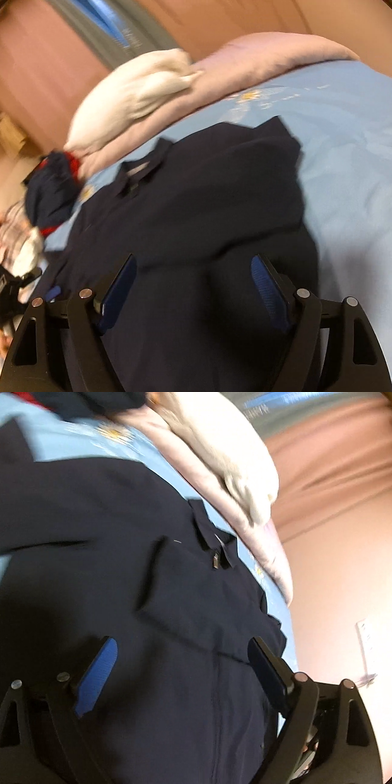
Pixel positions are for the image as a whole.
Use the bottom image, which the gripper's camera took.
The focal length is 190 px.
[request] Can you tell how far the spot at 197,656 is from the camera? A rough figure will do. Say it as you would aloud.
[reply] twenty centimetres
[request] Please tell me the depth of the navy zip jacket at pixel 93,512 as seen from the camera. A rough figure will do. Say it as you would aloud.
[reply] fifteen centimetres
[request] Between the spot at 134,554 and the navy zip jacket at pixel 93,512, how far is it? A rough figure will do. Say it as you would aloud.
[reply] six centimetres
